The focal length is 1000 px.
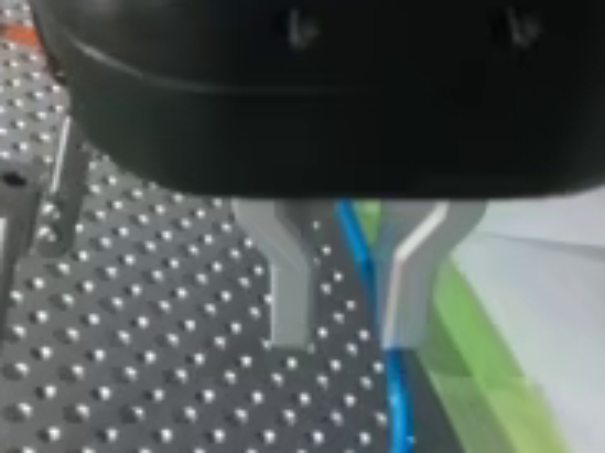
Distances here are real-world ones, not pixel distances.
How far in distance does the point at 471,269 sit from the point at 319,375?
5.40 inches

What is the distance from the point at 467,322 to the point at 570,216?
16.3 centimetres

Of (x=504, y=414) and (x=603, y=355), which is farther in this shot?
(x=603, y=355)

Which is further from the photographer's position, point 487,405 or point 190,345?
point 487,405

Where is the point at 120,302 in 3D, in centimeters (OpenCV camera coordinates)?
(-7.4, 3.1, 40.7)

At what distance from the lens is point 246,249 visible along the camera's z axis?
463 mm

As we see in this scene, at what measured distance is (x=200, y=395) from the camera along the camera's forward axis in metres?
0.379

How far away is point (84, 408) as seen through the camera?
13.93 inches

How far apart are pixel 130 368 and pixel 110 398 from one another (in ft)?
0.061

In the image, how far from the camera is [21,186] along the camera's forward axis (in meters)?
0.241

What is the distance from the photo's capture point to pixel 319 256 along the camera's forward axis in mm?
479

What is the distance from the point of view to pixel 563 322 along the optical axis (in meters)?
0.499

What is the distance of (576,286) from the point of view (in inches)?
21.07

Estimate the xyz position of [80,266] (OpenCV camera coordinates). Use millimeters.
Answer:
(-92, 17, 416)

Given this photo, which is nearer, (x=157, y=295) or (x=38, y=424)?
(x=38, y=424)

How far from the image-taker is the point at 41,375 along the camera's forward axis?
359 millimetres

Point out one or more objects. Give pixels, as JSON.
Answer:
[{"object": "blue cable", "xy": [395, 428]}]

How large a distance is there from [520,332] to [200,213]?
16.3cm
